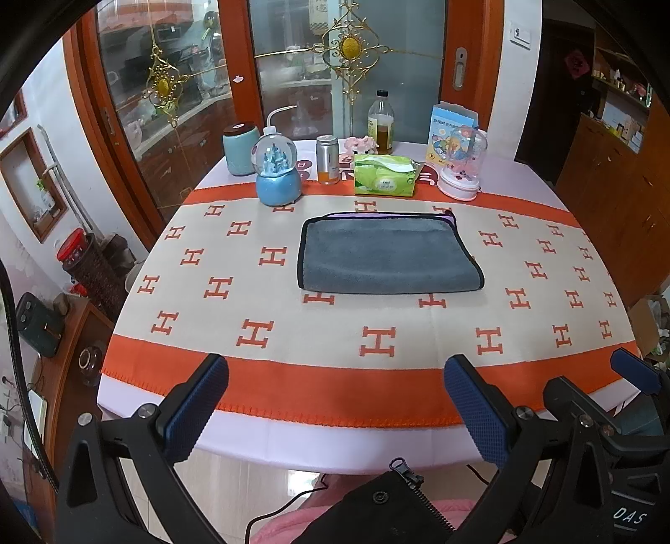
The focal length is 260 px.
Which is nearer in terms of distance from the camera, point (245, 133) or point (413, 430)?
point (413, 430)

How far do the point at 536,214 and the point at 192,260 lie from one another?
0.85 m

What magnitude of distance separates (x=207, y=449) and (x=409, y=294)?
371 millimetres

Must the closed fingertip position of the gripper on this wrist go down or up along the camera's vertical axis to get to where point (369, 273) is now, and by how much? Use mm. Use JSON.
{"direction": "up", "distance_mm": 51}

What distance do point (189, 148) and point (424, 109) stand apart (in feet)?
3.10

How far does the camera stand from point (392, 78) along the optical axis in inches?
24.60

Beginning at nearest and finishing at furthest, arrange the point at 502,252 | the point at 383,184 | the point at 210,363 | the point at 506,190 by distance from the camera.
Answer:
the point at 210,363 < the point at 502,252 < the point at 383,184 < the point at 506,190

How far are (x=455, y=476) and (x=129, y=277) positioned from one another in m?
1.97

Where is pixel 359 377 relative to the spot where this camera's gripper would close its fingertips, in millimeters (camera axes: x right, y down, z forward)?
(34, 86, 185)

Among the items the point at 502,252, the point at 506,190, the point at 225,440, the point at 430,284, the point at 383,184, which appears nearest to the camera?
the point at 225,440

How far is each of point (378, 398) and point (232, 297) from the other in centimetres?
27.1

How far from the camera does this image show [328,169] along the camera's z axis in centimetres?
55.9

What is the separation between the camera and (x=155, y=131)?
81.1 centimetres

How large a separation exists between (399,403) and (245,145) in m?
0.66

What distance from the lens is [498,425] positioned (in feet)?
0.21

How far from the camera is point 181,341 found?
35.0 centimetres

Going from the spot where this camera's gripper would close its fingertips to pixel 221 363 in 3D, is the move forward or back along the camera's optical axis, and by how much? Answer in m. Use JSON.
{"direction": "back", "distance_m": 0.027}

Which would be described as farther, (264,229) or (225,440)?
(264,229)

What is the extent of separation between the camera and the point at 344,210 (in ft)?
1.71

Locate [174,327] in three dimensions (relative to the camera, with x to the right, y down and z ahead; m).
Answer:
(-0.262, 0.072, 0.365)

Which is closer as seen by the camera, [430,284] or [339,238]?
[430,284]

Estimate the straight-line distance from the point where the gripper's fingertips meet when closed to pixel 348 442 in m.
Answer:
0.21

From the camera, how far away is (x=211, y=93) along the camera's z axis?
26.61 inches

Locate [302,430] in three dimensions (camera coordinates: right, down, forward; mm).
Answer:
(-37, 178, 276)

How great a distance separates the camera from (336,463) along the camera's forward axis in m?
0.25

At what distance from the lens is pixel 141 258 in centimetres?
129.8

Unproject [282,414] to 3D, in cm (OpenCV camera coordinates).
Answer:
(-6.4, 16.3, 28.7)
